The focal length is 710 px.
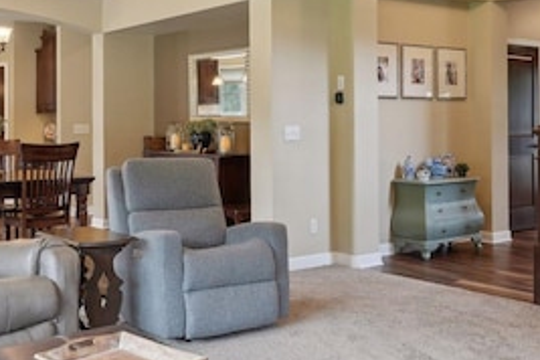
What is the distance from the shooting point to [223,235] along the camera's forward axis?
4.55 meters

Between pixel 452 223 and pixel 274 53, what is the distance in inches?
91.8

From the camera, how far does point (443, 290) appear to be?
17.2 ft

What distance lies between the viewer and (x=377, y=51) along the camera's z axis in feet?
20.6

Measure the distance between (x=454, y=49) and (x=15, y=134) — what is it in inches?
254

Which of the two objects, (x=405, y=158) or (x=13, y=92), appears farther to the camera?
(x=13, y=92)

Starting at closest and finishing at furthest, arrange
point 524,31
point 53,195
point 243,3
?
point 53,195
point 243,3
point 524,31

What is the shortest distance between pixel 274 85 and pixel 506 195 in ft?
10.2

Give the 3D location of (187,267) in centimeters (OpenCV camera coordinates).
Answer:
(-46, 48, 398)

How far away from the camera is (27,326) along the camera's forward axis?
10.6 feet

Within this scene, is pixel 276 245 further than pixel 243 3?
No

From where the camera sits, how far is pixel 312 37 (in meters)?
5.94

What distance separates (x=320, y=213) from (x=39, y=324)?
319 centimetres

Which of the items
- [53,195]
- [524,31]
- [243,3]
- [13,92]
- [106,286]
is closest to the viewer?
[106,286]

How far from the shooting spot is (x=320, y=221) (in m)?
6.09

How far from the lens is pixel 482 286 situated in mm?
5427

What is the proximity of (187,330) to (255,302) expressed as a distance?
428 mm

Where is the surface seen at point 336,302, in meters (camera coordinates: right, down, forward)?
(0.44, 0.80, 4.88)

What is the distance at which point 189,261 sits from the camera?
3.99 metres

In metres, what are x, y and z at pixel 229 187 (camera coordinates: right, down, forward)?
(-0.43, 0.06, 7.54)

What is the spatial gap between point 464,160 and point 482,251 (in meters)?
1.07

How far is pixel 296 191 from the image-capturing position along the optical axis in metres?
5.90
